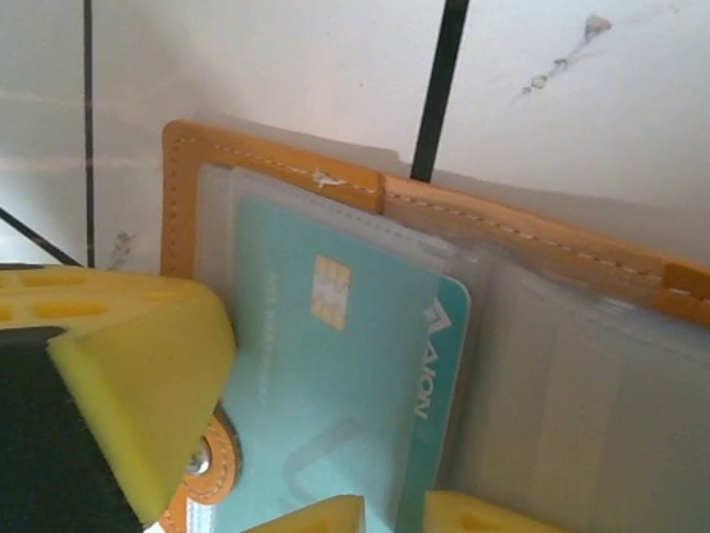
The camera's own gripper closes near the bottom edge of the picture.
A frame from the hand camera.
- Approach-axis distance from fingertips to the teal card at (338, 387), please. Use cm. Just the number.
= 1.9
